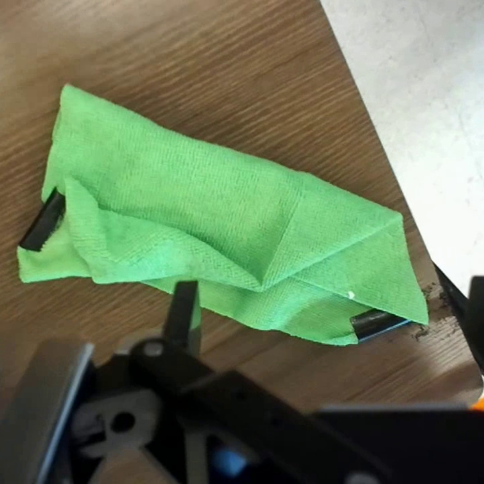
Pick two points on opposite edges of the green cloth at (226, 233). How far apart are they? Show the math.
Real span: about 26.5 cm
Endpoints: (43, 183), (418, 286)
Span in the image = sqrt((418 - 43)^2 + (286 - 183)^2) = 389 px
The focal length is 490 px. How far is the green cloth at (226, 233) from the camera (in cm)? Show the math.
Distance = focal length * real span / span in the image = 490 * 26.5 / 389 = 33.4 cm
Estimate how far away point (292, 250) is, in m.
0.322
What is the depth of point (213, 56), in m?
0.311
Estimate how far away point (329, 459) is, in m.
0.074
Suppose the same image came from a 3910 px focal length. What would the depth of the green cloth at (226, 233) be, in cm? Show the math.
Distance = focal length * real span / span in the image = 3910 * 26.5 / 389 = 266.4 cm
